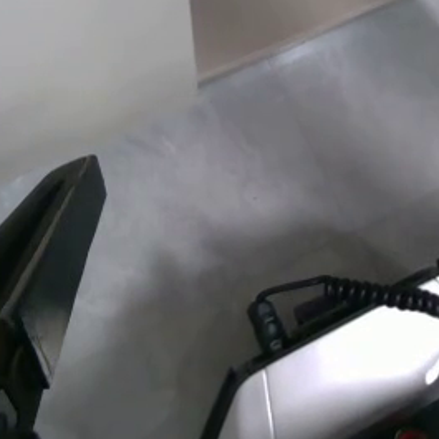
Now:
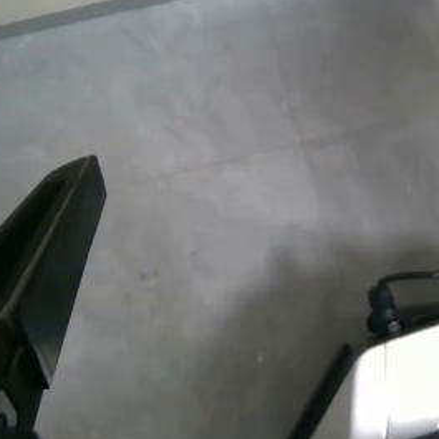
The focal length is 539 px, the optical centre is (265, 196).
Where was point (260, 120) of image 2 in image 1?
[303, 215]
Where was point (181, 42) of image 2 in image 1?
[199, 141]
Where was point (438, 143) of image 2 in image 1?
out of view
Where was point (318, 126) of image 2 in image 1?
[364, 210]
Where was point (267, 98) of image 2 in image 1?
[305, 189]
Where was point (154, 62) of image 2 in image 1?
[175, 170]
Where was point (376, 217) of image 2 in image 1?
out of view
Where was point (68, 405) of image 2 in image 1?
out of view
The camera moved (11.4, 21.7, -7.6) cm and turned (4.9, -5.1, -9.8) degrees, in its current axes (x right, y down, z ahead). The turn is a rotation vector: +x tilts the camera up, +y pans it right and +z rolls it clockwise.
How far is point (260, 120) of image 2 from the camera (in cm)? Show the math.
Match in image 1: (303, 215)
Lens distortion: small
Corrected for the turn = (303, 215) rotated by (-4.9, 5.1, 9.8) degrees = (344, 272)
Parallax in y = 272 - 120 = 152 px
Pixels from centre = 272 - 196 = 76 px
Depth = (focal length * move down - pixels from centre * move ahead) / parallax = (539 * 21.7 - 76 * (-7.6)) / 152 = (11696.3 - (-577.6)) / 152 = 12273.9 / 152 = 80.7 cm
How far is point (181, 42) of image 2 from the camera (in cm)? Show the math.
Match in image 1: (199, 141)
Lens distortion: small
Corrected for the turn = (199, 141) rotated by (-4.9, 5.1, 9.8) degrees = (254, 181)
Parallax in y = 181 - 42 = 139 px
Pixels from centre = 181 - 196 = -15 px
Depth = (focal length * move down - pixels from centre * move ahead) / parallax = (539 * 21.7 - (-15) * (-7.6)) / 139 = (11696.3 - 114) / 139 = 11582.3 / 139 = 83.3 cm
